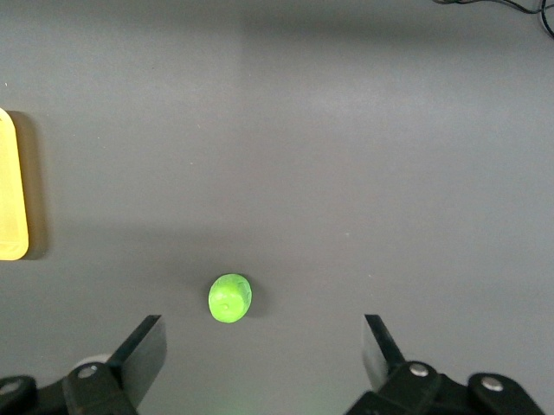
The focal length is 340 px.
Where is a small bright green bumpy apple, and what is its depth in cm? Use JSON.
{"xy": [229, 298], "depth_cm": 53.8}
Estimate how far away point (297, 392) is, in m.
0.650
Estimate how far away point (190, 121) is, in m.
0.556
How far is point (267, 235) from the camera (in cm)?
59.0
